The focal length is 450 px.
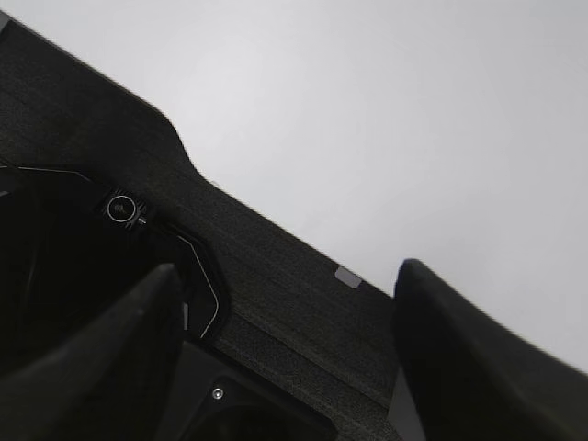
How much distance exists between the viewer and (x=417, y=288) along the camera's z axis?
10.3cm

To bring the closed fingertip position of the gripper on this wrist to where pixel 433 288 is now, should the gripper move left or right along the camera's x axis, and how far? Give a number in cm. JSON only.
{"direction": "right", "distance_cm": 3.2}

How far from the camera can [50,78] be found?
0.953 m

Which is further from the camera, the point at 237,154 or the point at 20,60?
the point at 20,60

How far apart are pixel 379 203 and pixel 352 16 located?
0.136m

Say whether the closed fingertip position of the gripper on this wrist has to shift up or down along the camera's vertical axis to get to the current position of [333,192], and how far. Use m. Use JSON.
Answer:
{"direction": "up", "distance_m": 0.033}

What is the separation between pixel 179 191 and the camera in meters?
0.950

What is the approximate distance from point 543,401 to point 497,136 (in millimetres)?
293

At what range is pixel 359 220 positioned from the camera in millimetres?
312

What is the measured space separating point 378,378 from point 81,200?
67.8cm

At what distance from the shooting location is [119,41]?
310mm

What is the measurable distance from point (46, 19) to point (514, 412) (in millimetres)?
353

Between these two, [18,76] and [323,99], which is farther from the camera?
[18,76]

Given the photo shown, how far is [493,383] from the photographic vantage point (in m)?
0.069

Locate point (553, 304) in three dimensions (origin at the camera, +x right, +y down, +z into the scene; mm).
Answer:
(179, 70, 316)

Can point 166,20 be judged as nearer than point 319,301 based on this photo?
Yes

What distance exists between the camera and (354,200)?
1.025 ft

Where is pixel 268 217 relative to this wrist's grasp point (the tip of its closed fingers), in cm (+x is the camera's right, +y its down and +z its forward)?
(-1.7, -1.6, 18.6)

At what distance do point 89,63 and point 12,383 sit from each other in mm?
286

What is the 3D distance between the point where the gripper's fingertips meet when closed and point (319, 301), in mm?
850

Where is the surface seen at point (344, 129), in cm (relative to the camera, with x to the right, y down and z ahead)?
(3.4, -5.2, 31.6)

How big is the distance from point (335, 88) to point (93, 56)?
167 mm

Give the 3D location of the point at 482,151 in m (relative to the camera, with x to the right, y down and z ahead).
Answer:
(0.132, -0.037, 0.322)

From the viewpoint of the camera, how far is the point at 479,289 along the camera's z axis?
0.313 metres

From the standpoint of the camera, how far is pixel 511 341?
0.082 metres
